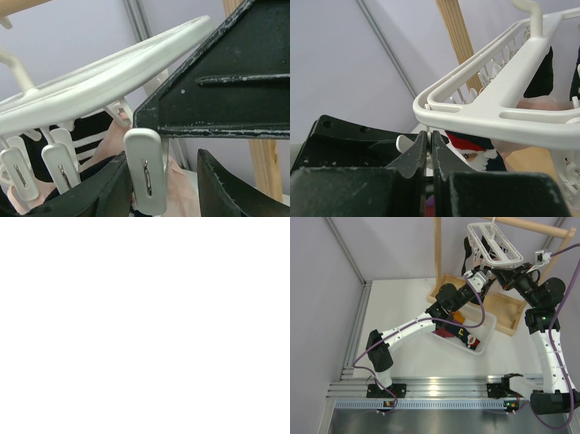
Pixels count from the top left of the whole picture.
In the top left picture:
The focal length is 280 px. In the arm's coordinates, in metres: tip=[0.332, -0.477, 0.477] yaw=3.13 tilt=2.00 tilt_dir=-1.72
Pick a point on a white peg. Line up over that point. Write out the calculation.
White peg: at (146, 171)
Where the gripper would land: (163, 157)
Offset right in the image ≈ -0.006 m
Offset up in the image ≈ -0.022 m
Image right, in the arm's axes = (cos(yaw), sin(yaw)) = (cos(3.13), sin(3.13)) = (-1.000, 0.012)
Image up, in the arm's axes = (-sin(yaw), cos(yaw)) = (-0.012, -1.000)
Move = offset right × image right + offset up × image up = -0.006 × (-1.000, 0.012) + (-0.022) × (-0.012, -1.000) = (0.006, 0.022) m
Target = tip + move = (0.332, -0.477) + (0.006, 0.022) = (0.338, -0.455) m
Distance to move = √(0.006² + 0.022²) = 0.023 m
Lined up before moving (within 0.02 m)? 0.023 ≥ 0.02, so no
